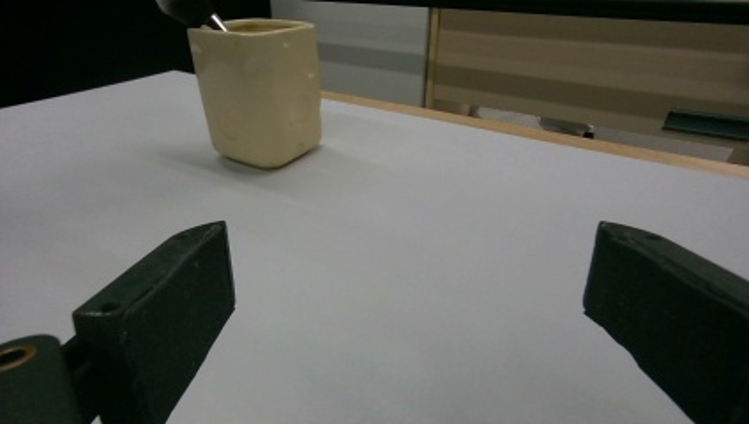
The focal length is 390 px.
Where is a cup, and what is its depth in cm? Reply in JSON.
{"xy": [257, 62], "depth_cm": 27.8}
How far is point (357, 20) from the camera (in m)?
1.512
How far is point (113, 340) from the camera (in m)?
0.058
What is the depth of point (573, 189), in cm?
30.8
